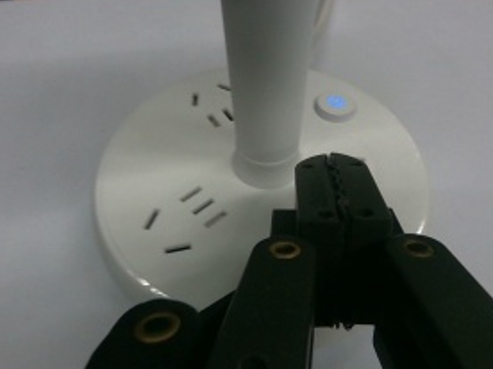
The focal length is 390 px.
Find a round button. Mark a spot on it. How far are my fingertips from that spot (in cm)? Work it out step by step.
Where the fingertips would meet: at (324, 200), depth ≈ 11.4 cm
Round button: at (334, 104), depth ≈ 15.5 cm
Forward = object depth - fingertip depth = 15.5 - 11.4 = 4.1 cm
Right of the fingertips ≈ 0.8 cm
Down from the fingertips ≈ -3.6 cm
Straight-line distance = √(forward² + right² + down²) = √(4.1² + 0.8² + (-3.6)²) = 5.5 cm
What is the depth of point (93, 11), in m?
0.243
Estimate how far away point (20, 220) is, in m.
0.151
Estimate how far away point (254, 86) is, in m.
0.100
